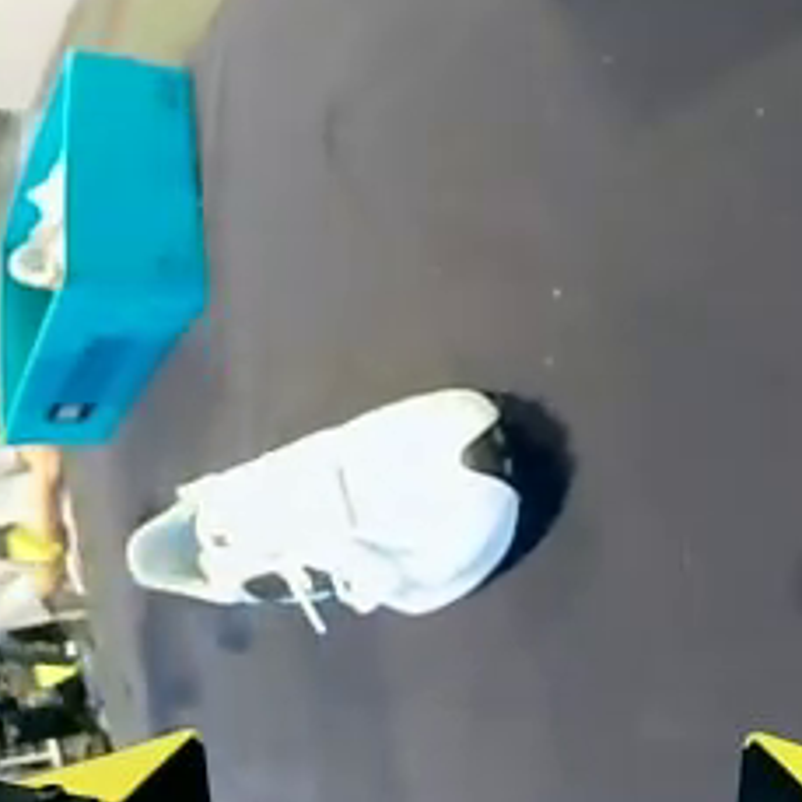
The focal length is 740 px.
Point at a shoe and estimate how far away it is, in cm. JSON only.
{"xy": [393, 509], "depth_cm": 34.0}
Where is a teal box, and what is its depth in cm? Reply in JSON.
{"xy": [82, 351], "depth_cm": 62.9}
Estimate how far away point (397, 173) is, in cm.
42.7
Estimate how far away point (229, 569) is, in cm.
41.1
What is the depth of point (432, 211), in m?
0.41
